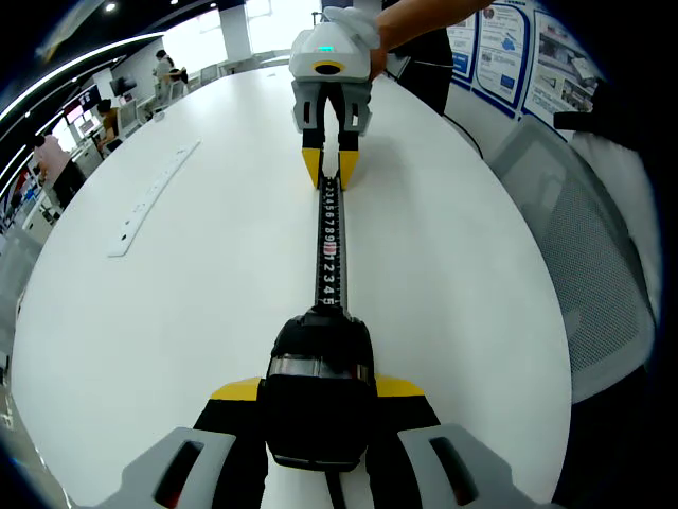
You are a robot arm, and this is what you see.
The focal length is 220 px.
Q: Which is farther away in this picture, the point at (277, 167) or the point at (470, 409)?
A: The point at (277, 167)
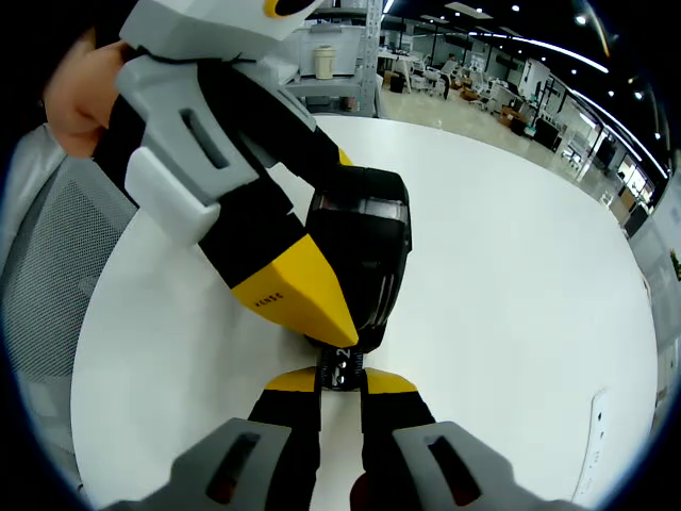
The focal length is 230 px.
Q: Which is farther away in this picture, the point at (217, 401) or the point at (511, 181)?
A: The point at (511, 181)
